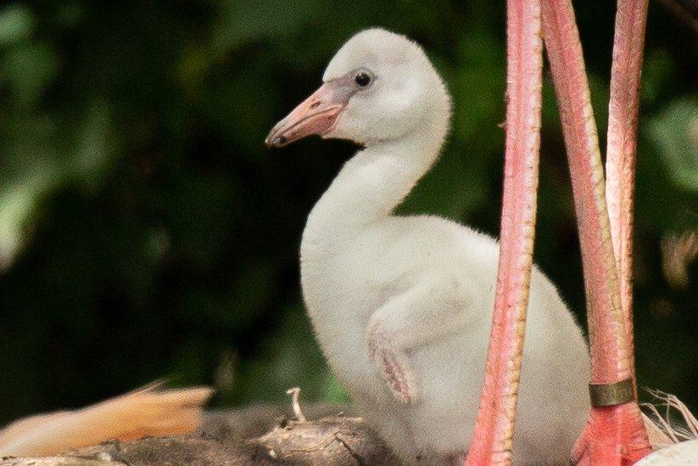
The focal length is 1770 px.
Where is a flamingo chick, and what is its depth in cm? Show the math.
Pixel: (419, 273)
Edge pixels: (331, 63), (521, 463)
Size in the image = sqrt((521 - 331)^2 + (463 - 63)^2) = 443 px
Physical size ≈ 15.0 cm
Distance = focal length * physical size / size in the image = 1770 * 15.0 / 443 = 59.9 cm
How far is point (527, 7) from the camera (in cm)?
53.0
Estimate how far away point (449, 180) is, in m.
0.848
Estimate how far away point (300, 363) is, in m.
0.885
